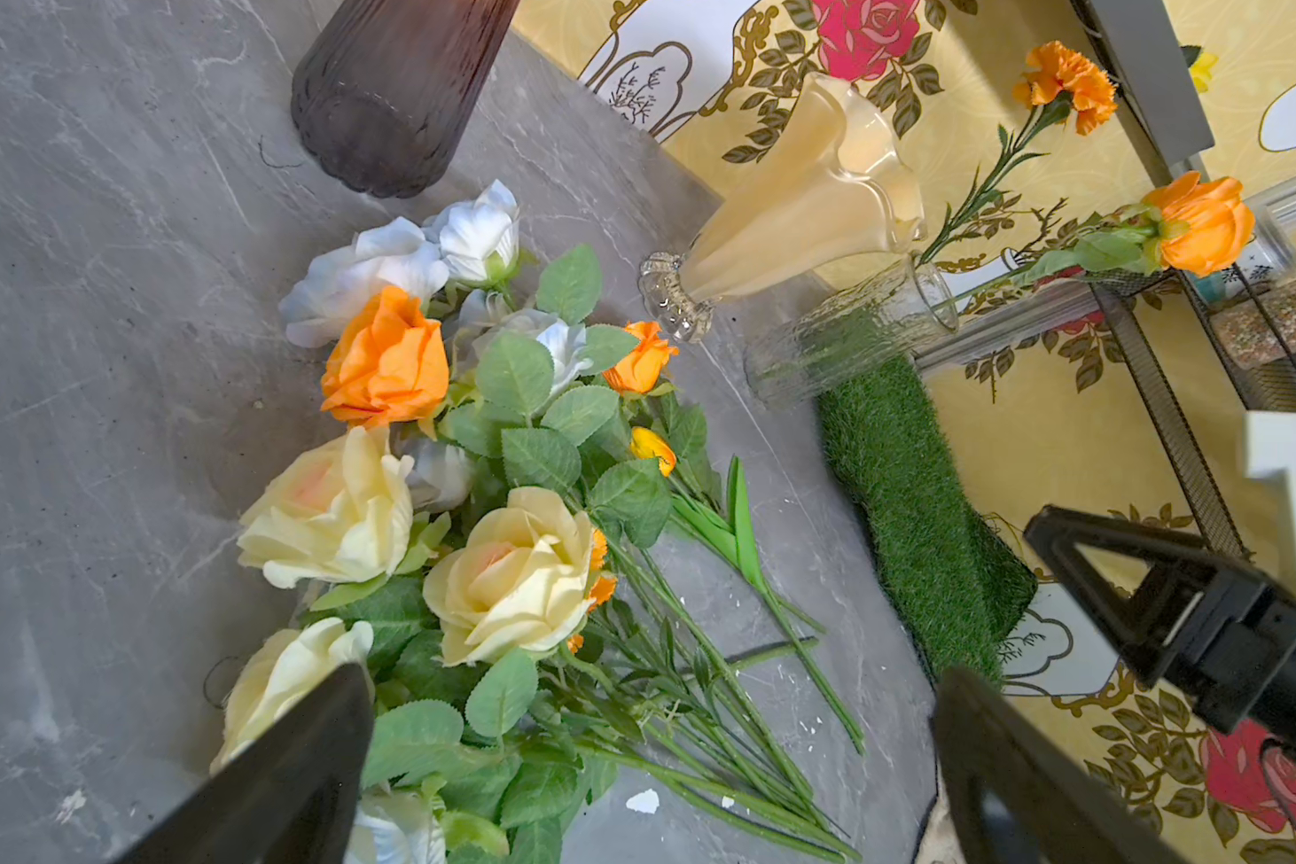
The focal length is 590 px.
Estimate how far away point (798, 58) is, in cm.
63.5
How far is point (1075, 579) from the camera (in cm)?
30.5
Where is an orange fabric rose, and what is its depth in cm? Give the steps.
Location: (1209, 221)
Edges: (1184, 175), (1220, 269)
Size in pixels = sqrt((1220 - 1184)^2 + (269 - 175)^2) = 101 px
True size: about 7.5 cm
Distance from the camera = focal length * true size / size in pixels = 590 * 7.5 / 101 = 43.8 cm
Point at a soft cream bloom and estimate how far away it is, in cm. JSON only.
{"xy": [329, 520], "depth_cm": 24.1}
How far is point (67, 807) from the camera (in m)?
0.223
